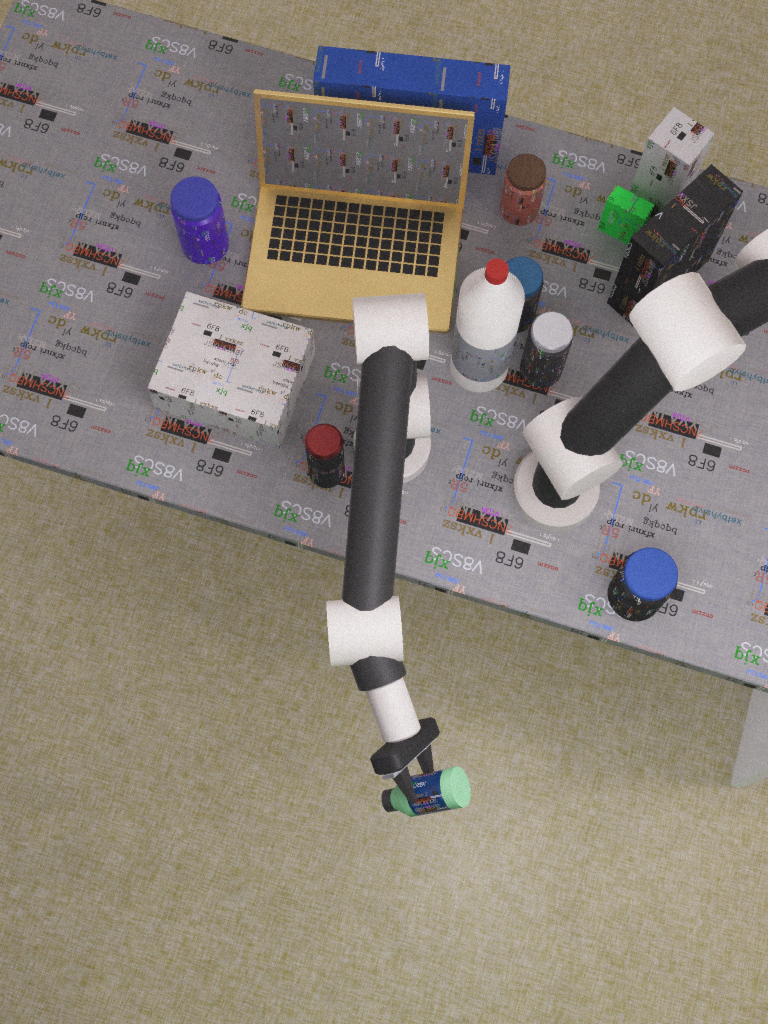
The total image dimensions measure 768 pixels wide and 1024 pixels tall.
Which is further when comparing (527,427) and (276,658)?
(276,658)

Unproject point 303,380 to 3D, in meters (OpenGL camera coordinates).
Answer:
(-0.120, 0.196, -2.029)

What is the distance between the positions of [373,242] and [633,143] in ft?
3.91

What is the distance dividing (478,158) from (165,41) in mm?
559

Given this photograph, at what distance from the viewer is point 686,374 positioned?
1.55 meters

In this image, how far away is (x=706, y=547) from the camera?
1971 mm

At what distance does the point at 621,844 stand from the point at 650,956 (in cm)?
20.8

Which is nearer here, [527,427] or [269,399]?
[527,427]

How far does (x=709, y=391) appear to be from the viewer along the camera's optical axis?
2.04m

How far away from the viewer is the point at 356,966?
2532 mm

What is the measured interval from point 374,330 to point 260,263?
0.42 metres

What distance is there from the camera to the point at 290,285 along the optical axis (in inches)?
81.74

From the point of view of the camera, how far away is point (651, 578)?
5.980 feet

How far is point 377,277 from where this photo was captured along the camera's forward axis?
208.1 cm

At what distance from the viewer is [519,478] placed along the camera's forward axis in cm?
196.3

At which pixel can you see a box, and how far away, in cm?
(671, 159), 195.9 cm

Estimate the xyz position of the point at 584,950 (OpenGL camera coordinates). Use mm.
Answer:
(375, -820, -2543)

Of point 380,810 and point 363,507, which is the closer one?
point 363,507
